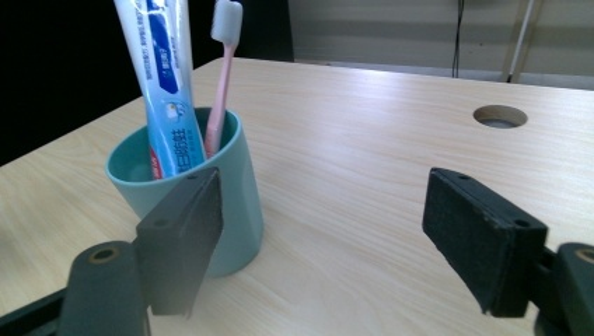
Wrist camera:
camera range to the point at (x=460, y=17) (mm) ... 1141
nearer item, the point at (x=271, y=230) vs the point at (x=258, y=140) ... point at (x=271, y=230)
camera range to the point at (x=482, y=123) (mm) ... 327
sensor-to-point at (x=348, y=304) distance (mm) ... 192
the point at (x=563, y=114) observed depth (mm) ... 304
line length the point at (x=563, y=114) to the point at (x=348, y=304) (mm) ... 298
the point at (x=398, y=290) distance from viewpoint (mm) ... 193
